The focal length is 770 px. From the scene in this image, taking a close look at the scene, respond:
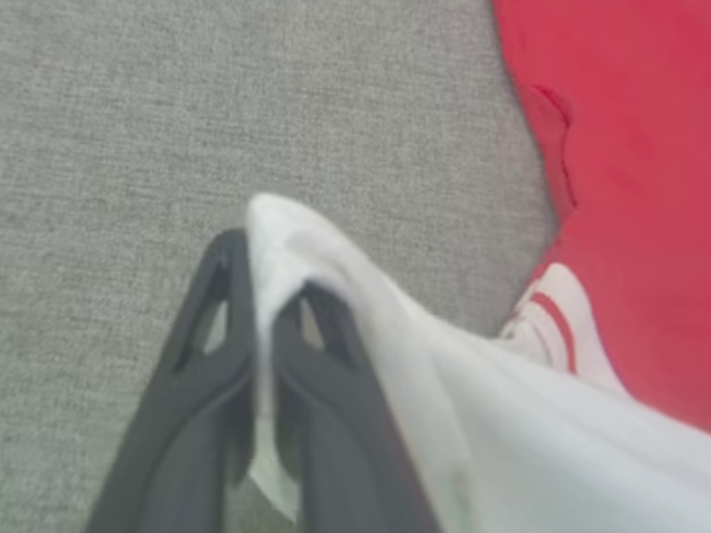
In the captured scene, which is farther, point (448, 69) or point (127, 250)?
point (448, 69)

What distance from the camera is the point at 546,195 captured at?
205mm

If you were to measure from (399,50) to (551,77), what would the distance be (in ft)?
0.147

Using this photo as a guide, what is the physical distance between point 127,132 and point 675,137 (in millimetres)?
155

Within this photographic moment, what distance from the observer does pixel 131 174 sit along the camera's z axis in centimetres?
17.9

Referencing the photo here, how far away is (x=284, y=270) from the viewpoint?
0.294 ft

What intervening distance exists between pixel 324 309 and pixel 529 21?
0.586 ft

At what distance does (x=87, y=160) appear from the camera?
17.9 centimetres

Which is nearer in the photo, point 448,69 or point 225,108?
point 225,108

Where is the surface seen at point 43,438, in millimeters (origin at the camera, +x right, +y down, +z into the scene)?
(-61, 33, 147)

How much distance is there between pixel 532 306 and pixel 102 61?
0.413 feet

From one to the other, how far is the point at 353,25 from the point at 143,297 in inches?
4.31

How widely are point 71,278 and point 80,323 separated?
0.036 ft

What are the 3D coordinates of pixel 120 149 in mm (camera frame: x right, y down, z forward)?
(-58, -29, 182)

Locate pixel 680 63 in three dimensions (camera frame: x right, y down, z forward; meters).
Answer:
(0.103, -0.065, 0.246)

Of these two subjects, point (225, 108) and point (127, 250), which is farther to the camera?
point (225, 108)

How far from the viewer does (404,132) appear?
205 millimetres

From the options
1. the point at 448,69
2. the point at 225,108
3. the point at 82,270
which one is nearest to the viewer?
the point at 82,270

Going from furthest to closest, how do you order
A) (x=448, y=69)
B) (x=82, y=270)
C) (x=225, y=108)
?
(x=448, y=69) → (x=225, y=108) → (x=82, y=270)

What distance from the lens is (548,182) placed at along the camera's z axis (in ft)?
0.675

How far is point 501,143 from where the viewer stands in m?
0.211

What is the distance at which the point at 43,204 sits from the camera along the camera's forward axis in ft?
0.557

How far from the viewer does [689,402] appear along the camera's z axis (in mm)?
170
